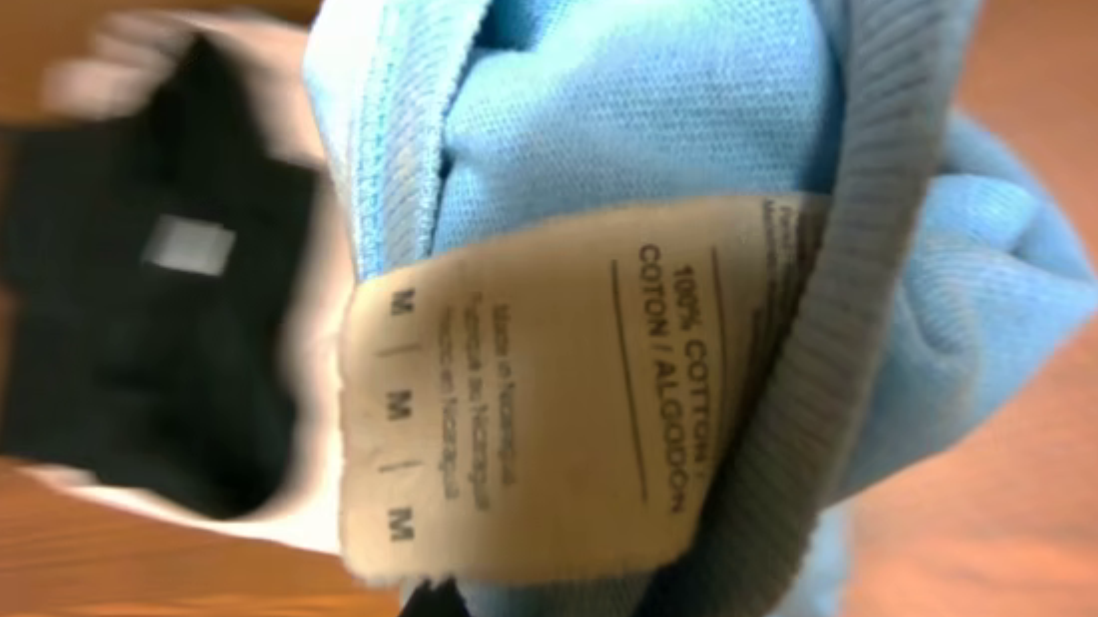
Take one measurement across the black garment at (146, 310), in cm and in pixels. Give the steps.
Physical size ≈ 20.8 cm
Opposite edges: (132, 487), (166, 81)
Size in pixels = sqrt((166 - 132)^2 + (487 - 81)^2) = 407 px
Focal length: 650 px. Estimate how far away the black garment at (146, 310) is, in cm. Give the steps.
Depth = focal length * physical size / size in pixels = 650 * 20.8 / 407 = 33.2 cm
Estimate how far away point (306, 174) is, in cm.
34.7
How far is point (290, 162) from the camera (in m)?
0.345
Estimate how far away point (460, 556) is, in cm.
7.9
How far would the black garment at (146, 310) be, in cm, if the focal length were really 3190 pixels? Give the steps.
Depth = focal length * physical size / size in pixels = 3190 * 20.8 / 407 = 163.0 cm
